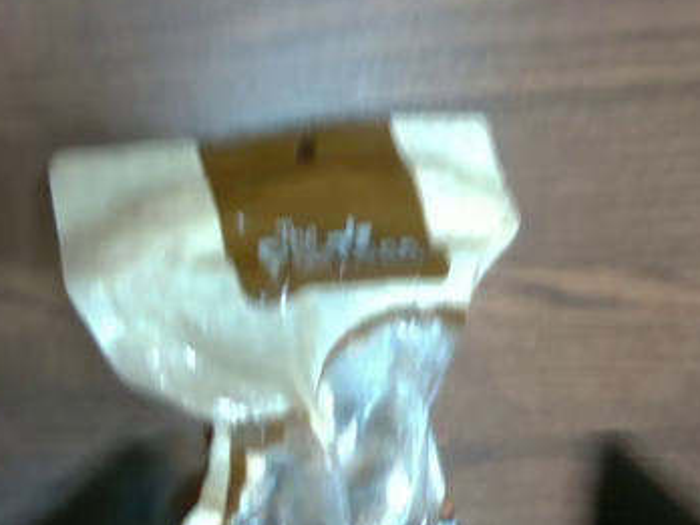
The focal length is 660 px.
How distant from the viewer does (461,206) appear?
0.225 metres

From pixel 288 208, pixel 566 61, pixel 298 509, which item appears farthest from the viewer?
pixel 566 61

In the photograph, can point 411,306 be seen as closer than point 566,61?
Yes

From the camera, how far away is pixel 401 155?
226mm

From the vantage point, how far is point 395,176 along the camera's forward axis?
0.219 meters

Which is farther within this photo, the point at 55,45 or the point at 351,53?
the point at 351,53

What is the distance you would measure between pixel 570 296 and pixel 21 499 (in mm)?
218

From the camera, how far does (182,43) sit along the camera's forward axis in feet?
0.714

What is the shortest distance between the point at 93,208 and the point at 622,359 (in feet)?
0.724

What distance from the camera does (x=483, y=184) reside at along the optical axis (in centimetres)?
23.8

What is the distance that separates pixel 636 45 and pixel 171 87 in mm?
187

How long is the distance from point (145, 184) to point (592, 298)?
0.185 m

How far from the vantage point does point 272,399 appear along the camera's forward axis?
0.192 m

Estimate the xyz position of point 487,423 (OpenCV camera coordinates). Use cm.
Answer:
(5.6, 6.5, 26.8)

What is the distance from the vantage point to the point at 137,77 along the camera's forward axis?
21.5cm

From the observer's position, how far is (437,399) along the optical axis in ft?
0.854

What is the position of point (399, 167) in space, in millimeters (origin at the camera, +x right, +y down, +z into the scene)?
(17, -32, 222)

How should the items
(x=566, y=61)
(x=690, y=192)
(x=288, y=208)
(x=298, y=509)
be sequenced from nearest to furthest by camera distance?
(x=288, y=208)
(x=298, y=509)
(x=566, y=61)
(x=690, y=192)

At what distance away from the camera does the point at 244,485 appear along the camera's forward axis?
220mm

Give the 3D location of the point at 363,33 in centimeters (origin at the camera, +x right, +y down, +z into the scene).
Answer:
(0.5, -8.3, 23.4)

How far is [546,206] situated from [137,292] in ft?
0.537

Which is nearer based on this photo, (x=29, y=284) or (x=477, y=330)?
(x=29, y=284)

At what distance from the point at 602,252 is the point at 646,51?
0.282 ft
